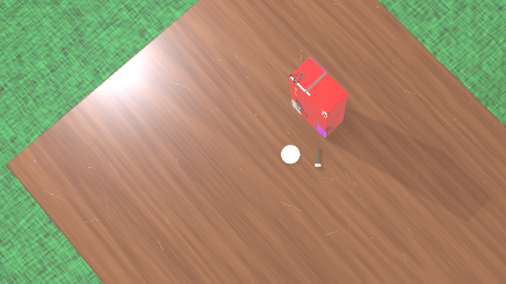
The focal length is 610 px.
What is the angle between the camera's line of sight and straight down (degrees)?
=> 13
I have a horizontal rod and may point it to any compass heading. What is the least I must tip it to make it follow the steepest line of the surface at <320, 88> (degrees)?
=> 0
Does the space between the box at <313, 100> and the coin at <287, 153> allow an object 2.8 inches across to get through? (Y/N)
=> N
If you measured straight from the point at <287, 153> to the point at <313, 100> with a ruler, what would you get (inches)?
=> 5.3
